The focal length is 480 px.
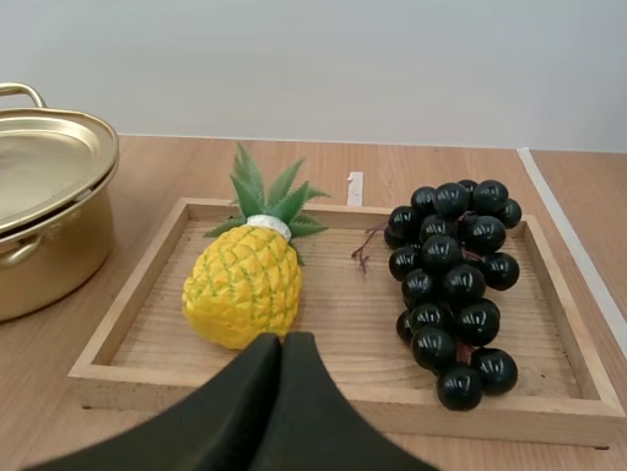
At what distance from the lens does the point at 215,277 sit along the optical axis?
234mm

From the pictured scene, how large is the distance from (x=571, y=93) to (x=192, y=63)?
0.36 meters

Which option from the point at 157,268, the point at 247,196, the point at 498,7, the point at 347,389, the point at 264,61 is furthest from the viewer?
the point at 264,61

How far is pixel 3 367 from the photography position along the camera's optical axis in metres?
0.27

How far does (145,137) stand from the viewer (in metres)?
0.50

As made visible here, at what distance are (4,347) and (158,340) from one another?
92 millimetres

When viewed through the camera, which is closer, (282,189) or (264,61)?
(282,189)

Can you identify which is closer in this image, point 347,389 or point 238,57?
point 347,389

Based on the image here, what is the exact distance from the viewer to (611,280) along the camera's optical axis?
1.026 ft

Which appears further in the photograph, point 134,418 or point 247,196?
point 247,196

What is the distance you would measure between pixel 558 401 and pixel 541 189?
0.24 m

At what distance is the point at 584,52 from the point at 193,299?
1.284 feet

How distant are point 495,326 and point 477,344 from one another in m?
0.01

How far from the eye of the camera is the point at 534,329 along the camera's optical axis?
0.893ft

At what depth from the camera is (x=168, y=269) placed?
12.66 inches

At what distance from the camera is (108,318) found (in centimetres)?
26.8

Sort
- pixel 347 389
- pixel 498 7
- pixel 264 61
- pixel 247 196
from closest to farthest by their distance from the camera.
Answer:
pixel 347 389, pixel 247 196, pixel 498 7, pixel 264 61

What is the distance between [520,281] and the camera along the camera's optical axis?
30.4cm

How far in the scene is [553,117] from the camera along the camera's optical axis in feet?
1.45

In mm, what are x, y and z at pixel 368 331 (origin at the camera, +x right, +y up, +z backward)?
(32, -55, -275)

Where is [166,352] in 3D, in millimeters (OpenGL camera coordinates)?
(-81, -64, -268)

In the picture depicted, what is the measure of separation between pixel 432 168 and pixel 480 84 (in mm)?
90

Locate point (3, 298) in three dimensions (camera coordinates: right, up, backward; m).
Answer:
(-0.178, -0.036, -0.283)
